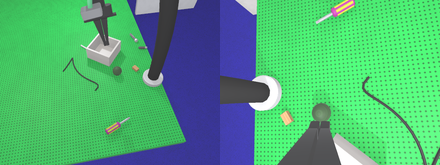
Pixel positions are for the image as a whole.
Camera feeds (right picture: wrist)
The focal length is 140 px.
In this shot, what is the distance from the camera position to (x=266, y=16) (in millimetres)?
396

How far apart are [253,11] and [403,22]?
147.4 cm

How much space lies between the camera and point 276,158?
33.5cm

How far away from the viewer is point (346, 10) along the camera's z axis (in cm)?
34.0

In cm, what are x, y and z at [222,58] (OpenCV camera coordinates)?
(-109.5, -24.3, 139.6)

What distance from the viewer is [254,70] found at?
1.301 meters

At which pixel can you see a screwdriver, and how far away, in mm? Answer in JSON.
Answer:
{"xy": [339, 9], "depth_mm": 330}

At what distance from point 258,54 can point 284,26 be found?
0.105 meters

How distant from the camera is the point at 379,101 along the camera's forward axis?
300 mm

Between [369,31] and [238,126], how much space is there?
4.646 ft

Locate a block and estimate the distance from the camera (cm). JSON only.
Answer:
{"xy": [286, 118], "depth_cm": 32.9}

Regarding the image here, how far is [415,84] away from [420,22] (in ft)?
0.461

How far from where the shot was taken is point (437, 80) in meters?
0.288

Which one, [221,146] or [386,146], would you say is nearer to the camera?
[386,146]

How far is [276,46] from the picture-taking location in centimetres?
37.6

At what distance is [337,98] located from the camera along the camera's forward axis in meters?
0.325

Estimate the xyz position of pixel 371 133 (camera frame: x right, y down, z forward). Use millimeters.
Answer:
(90, 111, 300)

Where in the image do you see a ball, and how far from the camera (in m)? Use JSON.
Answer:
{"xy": [321, 112], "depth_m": 0.285}

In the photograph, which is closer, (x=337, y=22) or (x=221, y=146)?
(x=337, y=22)
